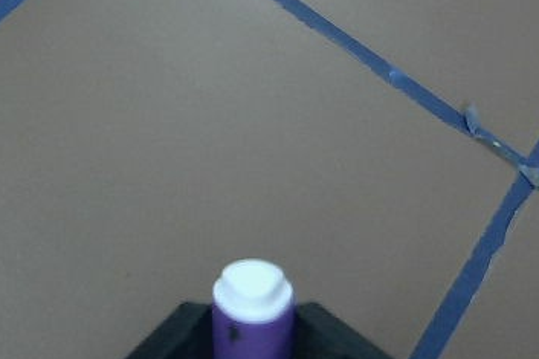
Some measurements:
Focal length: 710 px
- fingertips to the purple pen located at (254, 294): 3.3cm
